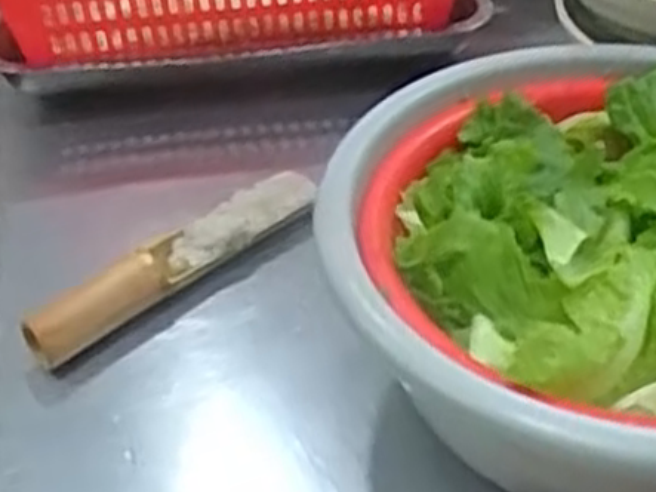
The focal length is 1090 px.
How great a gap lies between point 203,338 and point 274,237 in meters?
0.093

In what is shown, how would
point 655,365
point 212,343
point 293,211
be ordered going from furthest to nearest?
point 293,211 > point 212,343 > point 655,365

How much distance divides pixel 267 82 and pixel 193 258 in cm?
21.1

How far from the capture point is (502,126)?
0.610m

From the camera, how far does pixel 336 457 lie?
54.5cm

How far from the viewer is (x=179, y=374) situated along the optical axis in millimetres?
603

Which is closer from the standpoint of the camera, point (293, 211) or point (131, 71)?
point (293, 211)

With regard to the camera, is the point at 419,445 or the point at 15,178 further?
the point at 15,178

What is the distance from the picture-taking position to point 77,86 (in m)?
0.817

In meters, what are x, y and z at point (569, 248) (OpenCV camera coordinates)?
(0.113, 0.001, 0.510)

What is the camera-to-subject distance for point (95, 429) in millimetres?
577

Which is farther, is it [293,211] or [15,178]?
[15,178]

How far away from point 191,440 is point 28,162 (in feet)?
1.079

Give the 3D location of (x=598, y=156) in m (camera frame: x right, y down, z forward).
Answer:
(0.149, -0.049, 0.593)

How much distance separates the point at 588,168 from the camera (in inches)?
23.30

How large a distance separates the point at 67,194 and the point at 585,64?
1.160 feet

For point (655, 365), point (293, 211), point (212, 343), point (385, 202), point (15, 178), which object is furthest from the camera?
point (15, 178)

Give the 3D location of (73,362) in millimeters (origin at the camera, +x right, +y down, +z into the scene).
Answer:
(-142, 64, 618)

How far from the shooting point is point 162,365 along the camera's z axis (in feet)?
2.007

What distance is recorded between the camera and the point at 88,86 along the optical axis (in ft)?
2.683

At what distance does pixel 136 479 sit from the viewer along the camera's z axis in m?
0.553

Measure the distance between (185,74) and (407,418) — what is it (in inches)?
14.66
